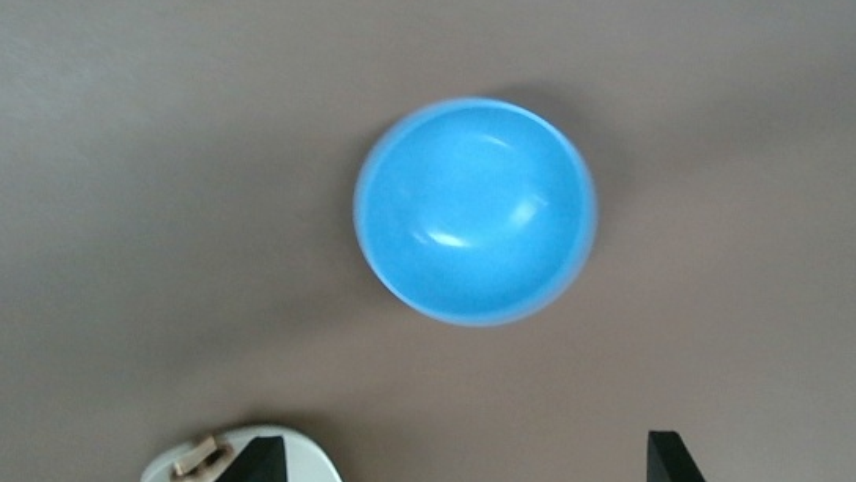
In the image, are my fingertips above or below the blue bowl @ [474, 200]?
Below
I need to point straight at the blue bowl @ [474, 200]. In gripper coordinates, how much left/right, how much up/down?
1.2 centimetres to the left, 5.1 centimetres up
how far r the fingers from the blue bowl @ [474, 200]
About 23.8 centimetres
